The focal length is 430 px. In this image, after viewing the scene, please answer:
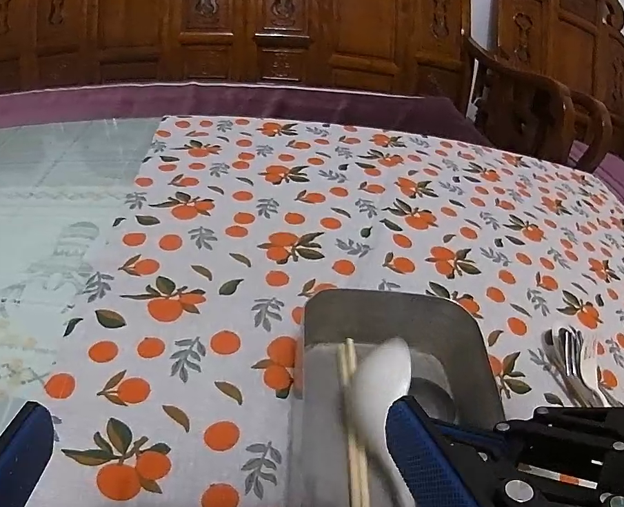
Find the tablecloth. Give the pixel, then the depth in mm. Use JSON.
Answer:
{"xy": [360, 203], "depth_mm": 471}

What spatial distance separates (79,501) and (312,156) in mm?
472

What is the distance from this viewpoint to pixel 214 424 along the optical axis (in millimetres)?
242

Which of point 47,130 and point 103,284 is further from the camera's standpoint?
point 47,130

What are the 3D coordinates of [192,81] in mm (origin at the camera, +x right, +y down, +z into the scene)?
(-334, -519, 1153)

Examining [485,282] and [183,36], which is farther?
[183,36]

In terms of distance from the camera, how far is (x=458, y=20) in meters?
1.154

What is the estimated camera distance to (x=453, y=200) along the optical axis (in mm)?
516

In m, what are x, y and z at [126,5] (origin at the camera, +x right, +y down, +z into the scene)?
(-0.513, -0.770, 1.039)

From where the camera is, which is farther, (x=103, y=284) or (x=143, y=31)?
(x=143, y=31)

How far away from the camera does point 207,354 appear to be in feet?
0.932

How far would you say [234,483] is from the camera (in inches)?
8.45

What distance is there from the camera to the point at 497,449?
0.167 m

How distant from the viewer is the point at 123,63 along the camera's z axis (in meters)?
1.109

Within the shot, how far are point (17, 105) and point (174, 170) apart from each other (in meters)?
0.884

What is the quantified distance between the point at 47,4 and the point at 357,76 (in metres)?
1.009

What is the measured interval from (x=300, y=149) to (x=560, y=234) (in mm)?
372

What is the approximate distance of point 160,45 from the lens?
3.625ft
